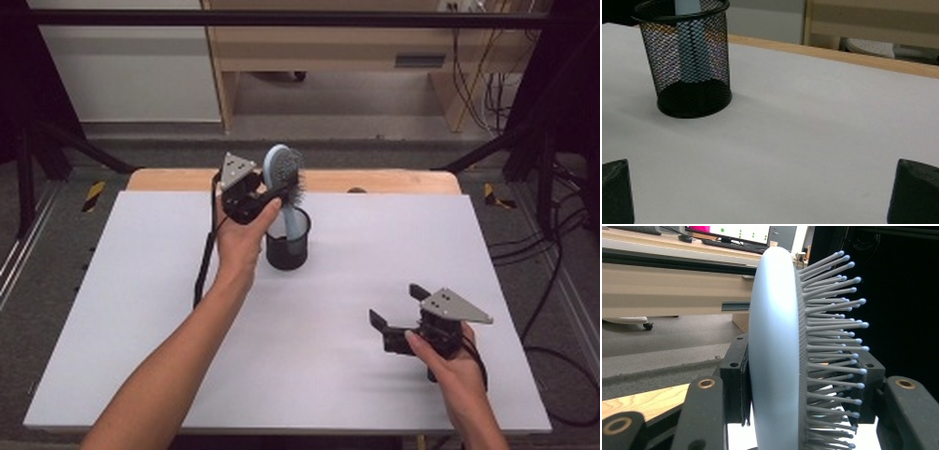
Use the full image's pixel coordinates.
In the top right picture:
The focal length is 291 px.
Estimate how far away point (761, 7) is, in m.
1.462
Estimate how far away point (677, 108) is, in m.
0.290
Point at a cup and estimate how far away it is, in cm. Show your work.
Pixel: (686, 67)
Endpoints: (647, 56), (727, 54)
Size in the image = √((727 - 647)² + (56 - 54)²) = 80 px
True size ≈ 7.5 cm
Depth = focal length × true size / size in the image = 291 × 7.5 / 80 = 27.3 cm
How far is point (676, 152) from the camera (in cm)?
25.1
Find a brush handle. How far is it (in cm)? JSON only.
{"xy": [690, 33], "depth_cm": 24.4}
